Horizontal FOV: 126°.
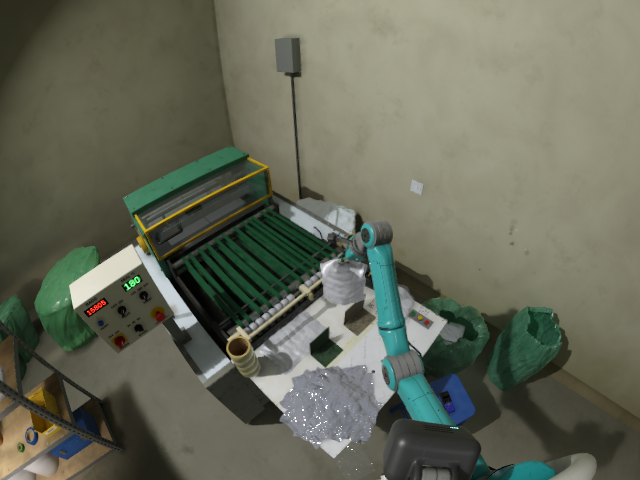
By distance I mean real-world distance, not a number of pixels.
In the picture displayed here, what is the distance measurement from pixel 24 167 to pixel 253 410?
2813mm

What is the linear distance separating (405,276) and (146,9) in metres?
3.435

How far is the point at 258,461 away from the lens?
134.5 centimetres

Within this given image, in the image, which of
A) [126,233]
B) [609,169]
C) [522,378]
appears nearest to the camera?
[609,169]

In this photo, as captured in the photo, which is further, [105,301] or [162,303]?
[162,303]

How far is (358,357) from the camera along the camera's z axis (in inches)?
44.13

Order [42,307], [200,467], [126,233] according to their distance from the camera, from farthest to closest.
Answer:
[126,233] > [42,307] > [200,467]

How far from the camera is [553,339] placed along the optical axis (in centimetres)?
133.4

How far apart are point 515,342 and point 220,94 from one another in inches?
138.61

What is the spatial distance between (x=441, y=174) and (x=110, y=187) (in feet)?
9.805

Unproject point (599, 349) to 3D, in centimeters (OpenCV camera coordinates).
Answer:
(190.5, 74.6, 122.3)

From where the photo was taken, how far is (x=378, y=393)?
3.274ft

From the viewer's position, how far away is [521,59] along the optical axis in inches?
37.82

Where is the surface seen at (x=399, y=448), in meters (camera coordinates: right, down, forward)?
(0.087, 0.228, 0.253)

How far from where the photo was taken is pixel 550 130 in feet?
3.411

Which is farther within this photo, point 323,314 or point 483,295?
point 483,295

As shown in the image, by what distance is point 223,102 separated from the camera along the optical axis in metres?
2.938

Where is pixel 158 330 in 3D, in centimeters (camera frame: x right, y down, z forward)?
(-130.3, 73.0, 202.1)

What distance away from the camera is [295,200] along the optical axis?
2.999m

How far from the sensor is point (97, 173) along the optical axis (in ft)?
7.317

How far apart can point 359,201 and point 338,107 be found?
2.525 ft

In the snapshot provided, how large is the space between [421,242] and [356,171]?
0.729 m
